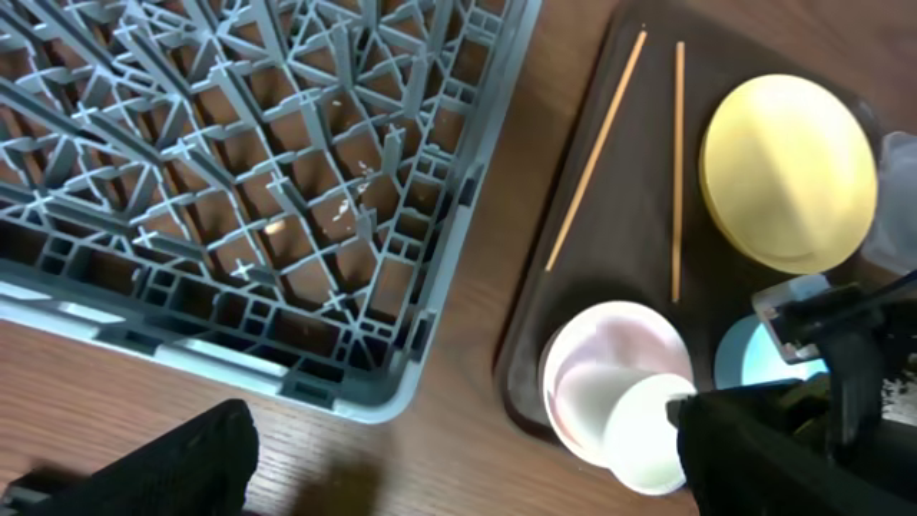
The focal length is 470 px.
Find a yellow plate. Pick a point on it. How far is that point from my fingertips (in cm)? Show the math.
Where the fingertips would meet: pixel (457, 424), depth ≈ 9.5 cm
Yellow plate: pixel (788, 164), depth ≈ 43.7 cm
Ahead = object depth - fingertip depth = 43.7 - 9.5 = 34.2 cm
Right of the fingertips ≈ 31.1 cm
Down from the fingertips ≈ -12.4 cm
Distance = sqrt(ahead^2 + right^2 + down^2) = sqrt(34.2^2 + 31.1^2 + (-12.4)^2) = 47.9 cm
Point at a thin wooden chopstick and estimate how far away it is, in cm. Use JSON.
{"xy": [641, 36], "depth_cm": 42.1}
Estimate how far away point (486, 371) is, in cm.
37.1
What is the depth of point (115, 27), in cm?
32.9
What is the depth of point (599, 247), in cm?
39.7
